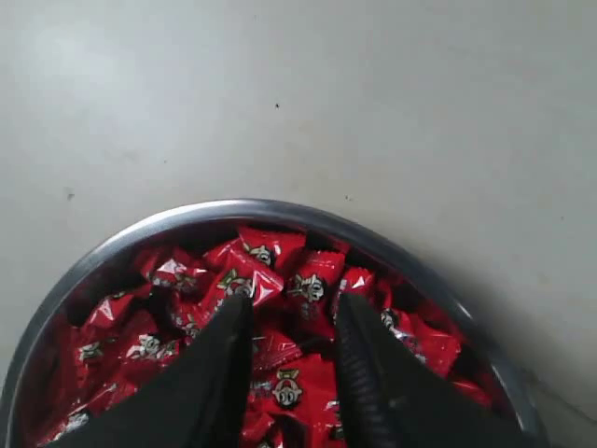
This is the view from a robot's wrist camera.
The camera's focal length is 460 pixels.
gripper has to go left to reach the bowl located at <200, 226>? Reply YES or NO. YES
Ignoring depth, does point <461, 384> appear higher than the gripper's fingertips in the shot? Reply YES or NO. NO
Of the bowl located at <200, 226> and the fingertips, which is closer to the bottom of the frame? the fingertips
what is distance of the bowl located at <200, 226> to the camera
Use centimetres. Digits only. 19.6
